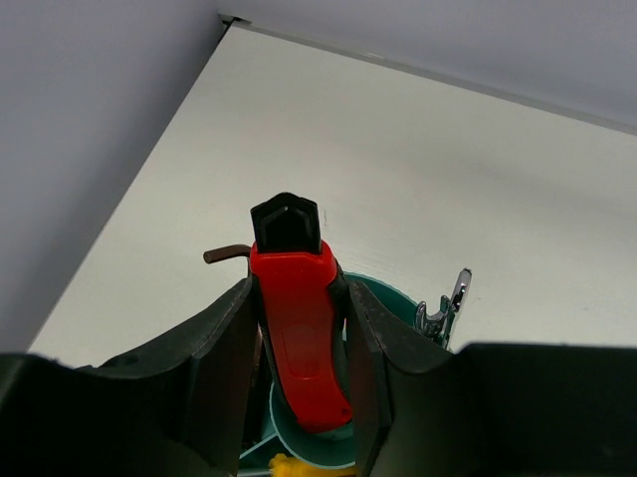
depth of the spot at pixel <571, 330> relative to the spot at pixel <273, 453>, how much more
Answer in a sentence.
Seen from the camera, the spot at pixel <571, 330> lies further off than the spot at pixel <273, 453> by about 0.087 m.
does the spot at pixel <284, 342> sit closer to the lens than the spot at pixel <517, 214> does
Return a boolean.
True
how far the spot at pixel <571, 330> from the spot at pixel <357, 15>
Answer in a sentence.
Between the spot at pixel <571, 330> and the spot at pixel <357, 15>, the distance is 0.357 m.
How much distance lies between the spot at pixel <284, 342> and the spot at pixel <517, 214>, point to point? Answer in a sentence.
Measured point to point, the spot at pixel <284, 342> and the spot at pixel <517, 214> are 0.289 m apart.
